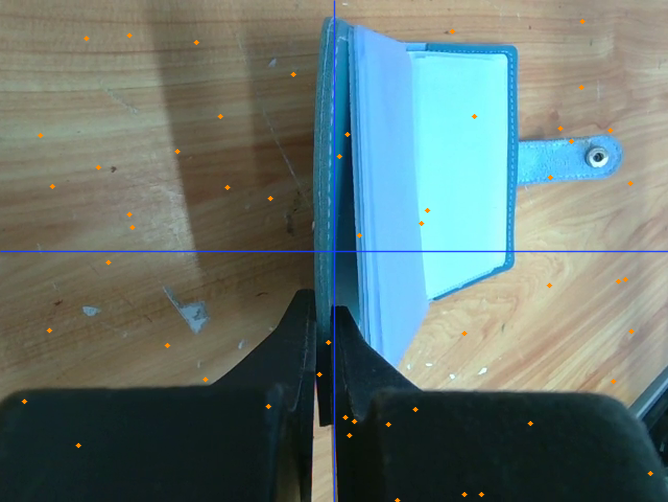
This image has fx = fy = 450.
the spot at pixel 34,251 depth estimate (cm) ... 10.9
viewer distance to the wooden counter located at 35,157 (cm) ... 10.6
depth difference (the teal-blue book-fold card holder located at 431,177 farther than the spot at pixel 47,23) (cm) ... 7.6
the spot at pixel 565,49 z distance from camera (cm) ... 23.8
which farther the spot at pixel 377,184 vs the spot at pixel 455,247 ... spot at pixel 455,247
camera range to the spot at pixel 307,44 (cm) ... 14.5
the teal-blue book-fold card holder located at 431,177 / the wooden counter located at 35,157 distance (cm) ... 13.2
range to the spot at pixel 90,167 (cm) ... 11.3
